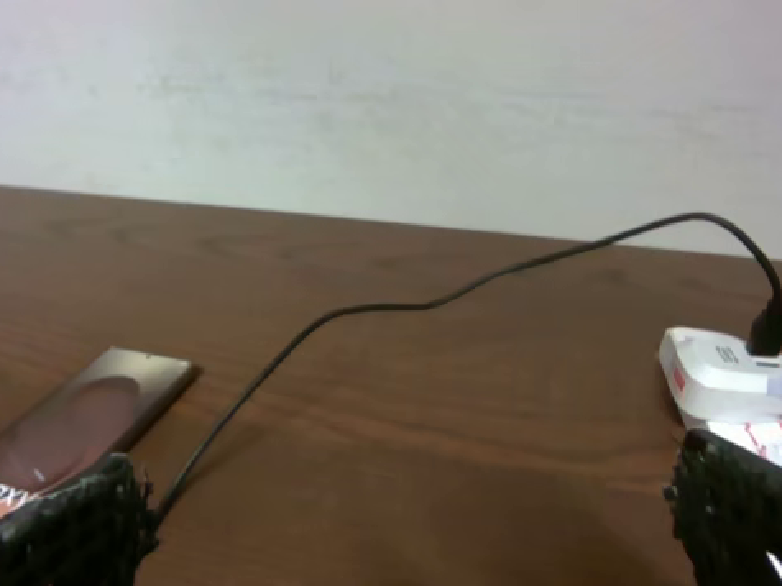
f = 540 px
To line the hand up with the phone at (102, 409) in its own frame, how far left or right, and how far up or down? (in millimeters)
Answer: 192 mm left, then 144 mm down
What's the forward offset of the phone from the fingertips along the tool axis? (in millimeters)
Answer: ~213 mm
